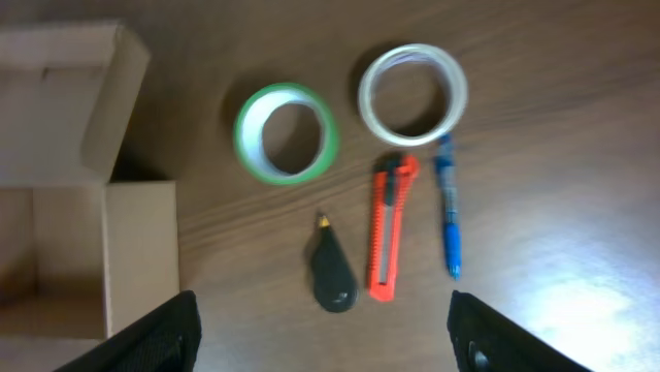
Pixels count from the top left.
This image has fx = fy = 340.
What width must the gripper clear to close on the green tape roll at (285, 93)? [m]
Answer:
0.094 meters
